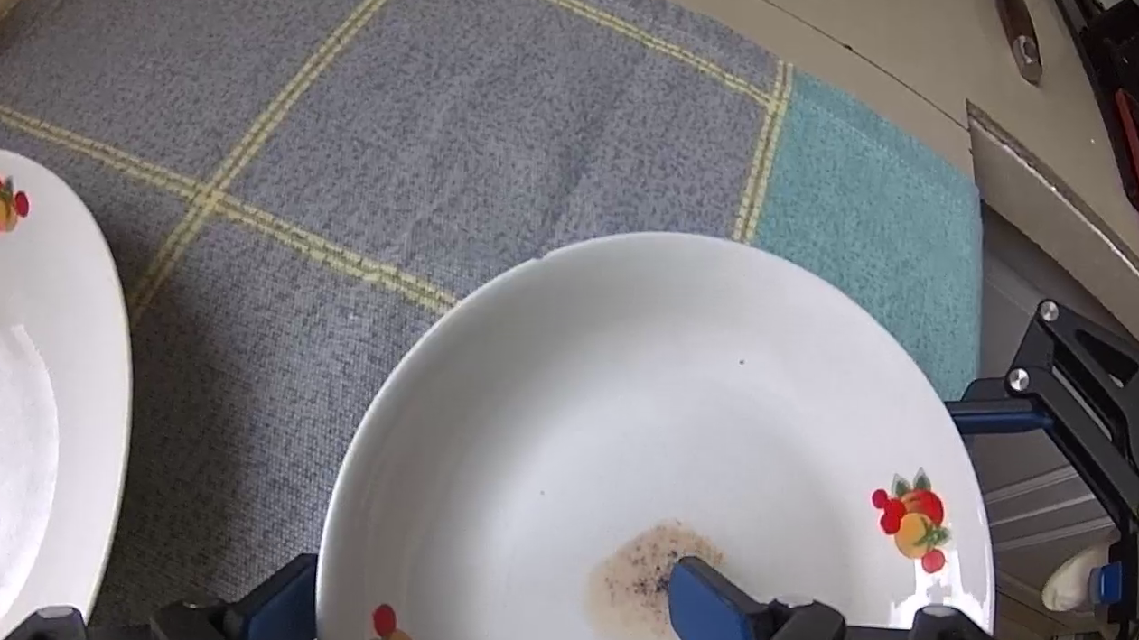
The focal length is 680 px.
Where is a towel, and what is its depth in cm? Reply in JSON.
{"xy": [419, 70], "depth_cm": 20.9}
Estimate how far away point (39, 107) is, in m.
0.183
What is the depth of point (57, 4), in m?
0.199
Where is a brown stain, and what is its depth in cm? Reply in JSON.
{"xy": [637, 580], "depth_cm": 16.5}
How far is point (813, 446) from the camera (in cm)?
17.4
